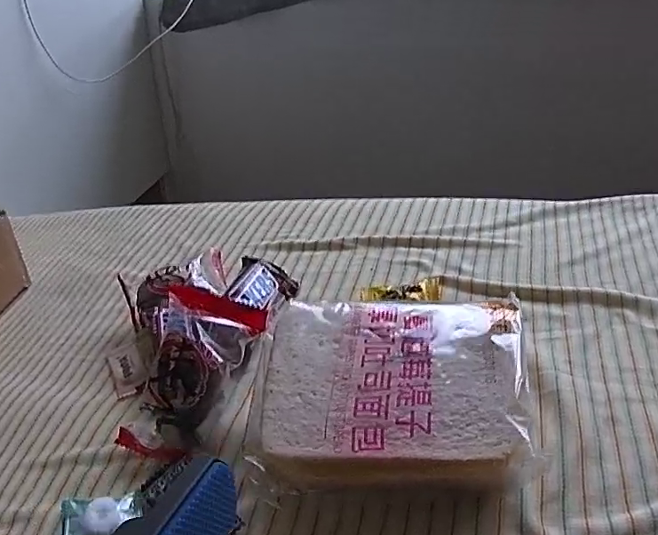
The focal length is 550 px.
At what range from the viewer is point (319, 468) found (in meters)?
0.19

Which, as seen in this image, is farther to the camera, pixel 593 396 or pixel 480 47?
pixel 480 47

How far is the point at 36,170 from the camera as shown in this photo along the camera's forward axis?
2.143ft

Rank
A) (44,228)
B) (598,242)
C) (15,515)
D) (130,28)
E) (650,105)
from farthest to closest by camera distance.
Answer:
(130,28), (650,105), (44,228), (598,242), (15,515)

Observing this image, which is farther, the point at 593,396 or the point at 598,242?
the point at 598,242

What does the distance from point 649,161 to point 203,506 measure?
847 millimetres

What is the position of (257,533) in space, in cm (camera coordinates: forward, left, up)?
(20.3, 3.4, -10.5)

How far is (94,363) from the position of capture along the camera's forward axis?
1.037ft

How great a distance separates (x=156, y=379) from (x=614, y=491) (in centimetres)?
20.8

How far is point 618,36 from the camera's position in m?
0.66

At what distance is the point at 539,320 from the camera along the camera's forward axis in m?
0.29

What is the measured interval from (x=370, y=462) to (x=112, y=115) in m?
0.77

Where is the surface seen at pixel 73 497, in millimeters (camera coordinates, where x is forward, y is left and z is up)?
(227, 129, -104)

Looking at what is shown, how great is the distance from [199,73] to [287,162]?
0.22 metres

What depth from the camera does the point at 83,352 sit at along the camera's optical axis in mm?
326

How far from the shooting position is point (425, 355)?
0.692 ft

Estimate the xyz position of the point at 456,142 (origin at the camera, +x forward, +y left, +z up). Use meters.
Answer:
(0.802, -0.188, 0.192)

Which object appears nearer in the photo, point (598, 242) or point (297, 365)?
point (297, 365)

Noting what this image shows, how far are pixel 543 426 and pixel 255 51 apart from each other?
0.75 metres

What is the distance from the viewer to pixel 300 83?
823 mm

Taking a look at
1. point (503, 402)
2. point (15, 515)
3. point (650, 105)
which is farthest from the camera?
point (650, 105)

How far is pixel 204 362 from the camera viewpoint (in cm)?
24.1

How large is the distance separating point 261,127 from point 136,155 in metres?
0.22
